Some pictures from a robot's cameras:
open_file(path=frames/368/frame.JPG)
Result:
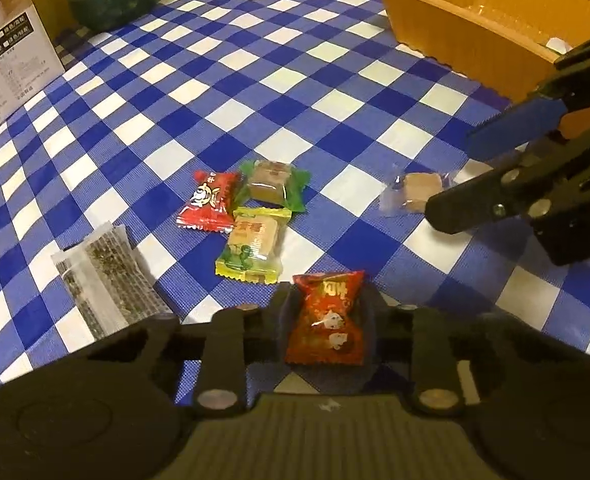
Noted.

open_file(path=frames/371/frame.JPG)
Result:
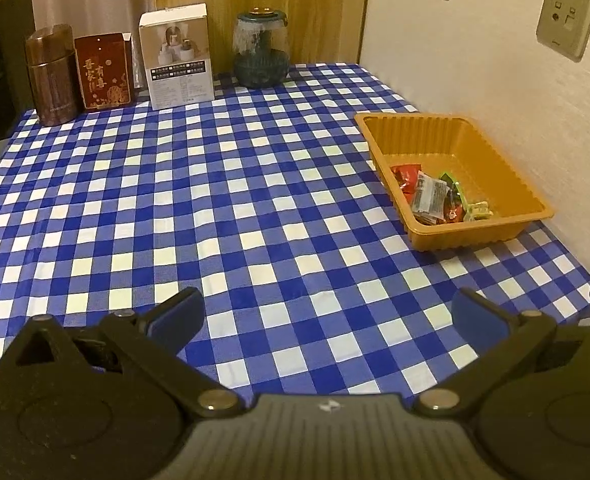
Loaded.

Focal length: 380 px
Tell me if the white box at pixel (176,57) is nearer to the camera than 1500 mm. yes
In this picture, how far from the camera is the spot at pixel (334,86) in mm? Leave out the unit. 792
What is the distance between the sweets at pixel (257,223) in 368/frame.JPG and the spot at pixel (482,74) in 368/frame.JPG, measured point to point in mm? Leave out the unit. 203
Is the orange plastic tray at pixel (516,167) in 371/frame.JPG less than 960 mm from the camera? yes
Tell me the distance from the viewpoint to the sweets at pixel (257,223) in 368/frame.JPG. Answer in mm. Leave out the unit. 189
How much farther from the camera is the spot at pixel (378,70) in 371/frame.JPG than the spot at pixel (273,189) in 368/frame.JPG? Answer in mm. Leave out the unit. 644
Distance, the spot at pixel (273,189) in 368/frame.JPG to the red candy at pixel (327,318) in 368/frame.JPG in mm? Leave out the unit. 81
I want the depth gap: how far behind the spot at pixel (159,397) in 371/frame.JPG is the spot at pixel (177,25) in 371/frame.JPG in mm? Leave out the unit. 532
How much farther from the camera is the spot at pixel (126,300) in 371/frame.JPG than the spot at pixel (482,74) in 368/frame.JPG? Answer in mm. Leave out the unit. 149
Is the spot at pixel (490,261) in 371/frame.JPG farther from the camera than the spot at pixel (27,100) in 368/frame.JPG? yes
